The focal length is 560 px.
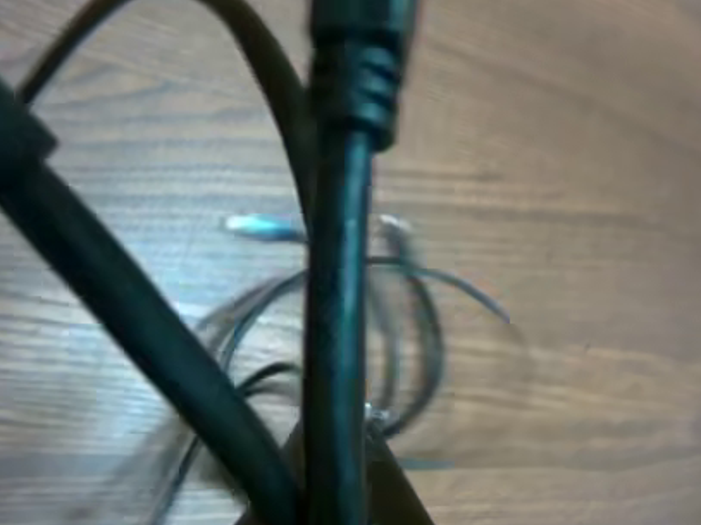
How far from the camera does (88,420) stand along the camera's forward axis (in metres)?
0.258

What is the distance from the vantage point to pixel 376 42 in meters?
0.064

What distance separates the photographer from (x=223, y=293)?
29.7 cm

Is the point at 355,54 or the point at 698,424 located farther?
the point at 698,424

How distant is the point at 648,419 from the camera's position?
0.455m

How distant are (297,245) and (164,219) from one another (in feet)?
0.246

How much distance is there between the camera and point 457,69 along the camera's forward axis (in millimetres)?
407

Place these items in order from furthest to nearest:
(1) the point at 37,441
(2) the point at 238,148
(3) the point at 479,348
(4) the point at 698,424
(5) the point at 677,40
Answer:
1. (5) the point at 677,40
2. (4) the point at 698,424
3. (3) the point at 479,348
4. (2) the point at 238,148
5. (1) the point at 37,441

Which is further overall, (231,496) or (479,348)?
(479,348)

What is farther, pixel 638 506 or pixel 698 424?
pixel 698 424

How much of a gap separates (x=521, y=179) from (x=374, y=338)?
178mm

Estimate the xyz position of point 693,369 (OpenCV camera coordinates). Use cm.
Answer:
(30.2, 9.4, 49.5)

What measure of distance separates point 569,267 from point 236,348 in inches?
10.65

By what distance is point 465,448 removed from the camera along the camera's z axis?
0.361m

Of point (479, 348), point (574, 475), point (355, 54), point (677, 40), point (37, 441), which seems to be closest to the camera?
point (355, 54)

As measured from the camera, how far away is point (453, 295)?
37.4 centimetres

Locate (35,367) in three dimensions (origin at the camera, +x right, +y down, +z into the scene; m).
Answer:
(-0.142, 0.047, 0.250)

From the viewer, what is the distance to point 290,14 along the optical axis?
0.343 meters

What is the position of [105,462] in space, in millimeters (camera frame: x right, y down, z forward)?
(-113, 92, 259)

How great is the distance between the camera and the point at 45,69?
0.269 metres

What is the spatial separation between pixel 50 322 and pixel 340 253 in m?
0.237

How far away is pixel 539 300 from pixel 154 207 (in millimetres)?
278

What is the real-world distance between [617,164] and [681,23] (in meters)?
0.223
